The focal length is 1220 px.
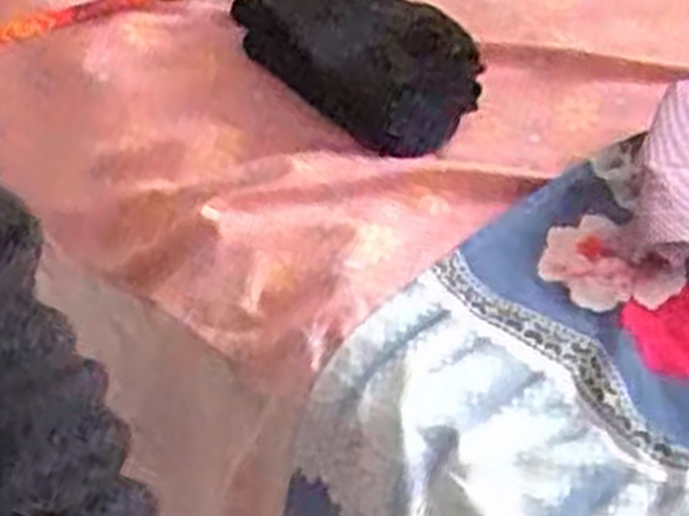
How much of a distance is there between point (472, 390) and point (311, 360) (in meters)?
0.093

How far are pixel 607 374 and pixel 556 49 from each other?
0.872 ft

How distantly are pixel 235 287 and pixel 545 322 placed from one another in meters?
0.178

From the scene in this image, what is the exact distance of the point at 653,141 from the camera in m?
0.753

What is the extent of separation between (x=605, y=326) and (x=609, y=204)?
95 mm

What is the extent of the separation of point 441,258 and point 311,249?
7.6 cm

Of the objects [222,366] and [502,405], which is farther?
[222,366]

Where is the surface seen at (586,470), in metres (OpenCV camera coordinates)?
(0.123, 0.108, 0.618)

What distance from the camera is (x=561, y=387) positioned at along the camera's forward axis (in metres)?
0.658

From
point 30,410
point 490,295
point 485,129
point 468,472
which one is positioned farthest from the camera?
point 485,129

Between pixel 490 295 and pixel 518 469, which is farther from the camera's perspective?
pixel 490 295

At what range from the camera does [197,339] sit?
0.724 meters

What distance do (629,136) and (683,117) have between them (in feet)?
0.117

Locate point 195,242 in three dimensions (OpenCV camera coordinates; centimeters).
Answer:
(-8.5, -0.9, 70.5)

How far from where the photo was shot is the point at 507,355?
0.670 metres

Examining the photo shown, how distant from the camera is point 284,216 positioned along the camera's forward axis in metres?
0.720

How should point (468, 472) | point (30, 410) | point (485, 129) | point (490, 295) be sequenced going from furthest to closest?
point (485, 129), point (490, 295), point (468, 472), point (30, 410)

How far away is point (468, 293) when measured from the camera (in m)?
0.697

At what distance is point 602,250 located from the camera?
71.9 cm

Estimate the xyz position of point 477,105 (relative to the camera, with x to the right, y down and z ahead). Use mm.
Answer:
(87, -100, 791)

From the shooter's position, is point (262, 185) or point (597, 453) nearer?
point (597, 453)

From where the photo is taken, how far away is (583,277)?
27.87 inches

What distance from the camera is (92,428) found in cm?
34.2
